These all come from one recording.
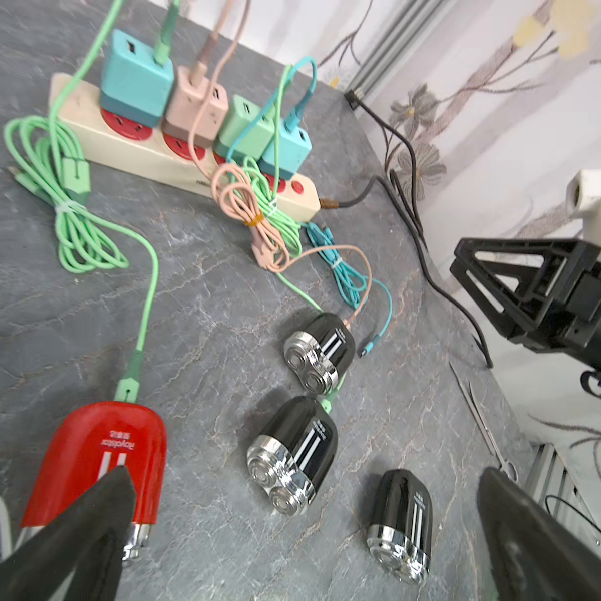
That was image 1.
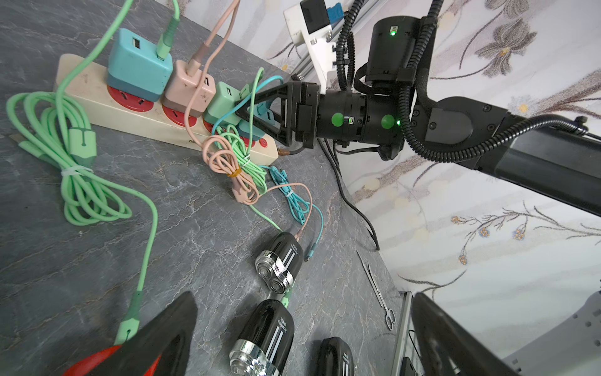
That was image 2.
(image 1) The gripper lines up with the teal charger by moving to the left.
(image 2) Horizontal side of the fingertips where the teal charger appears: left
